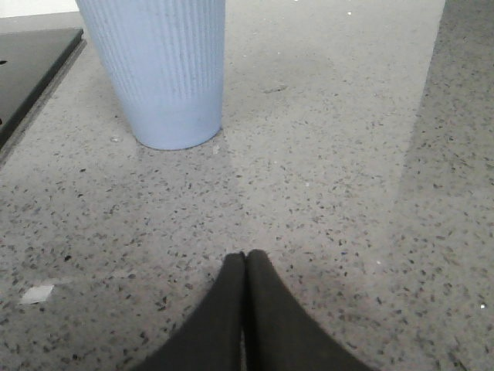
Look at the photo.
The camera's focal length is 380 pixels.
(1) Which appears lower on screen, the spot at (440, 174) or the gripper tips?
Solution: The gripper tips.
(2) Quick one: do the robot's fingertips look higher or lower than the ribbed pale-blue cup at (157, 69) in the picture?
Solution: Lower.
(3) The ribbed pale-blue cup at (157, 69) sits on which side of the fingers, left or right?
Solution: Left.
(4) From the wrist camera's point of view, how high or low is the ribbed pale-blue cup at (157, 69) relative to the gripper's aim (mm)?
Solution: 55 millimeters up.
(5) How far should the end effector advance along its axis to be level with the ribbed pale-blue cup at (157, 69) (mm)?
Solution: 98 millimeters.
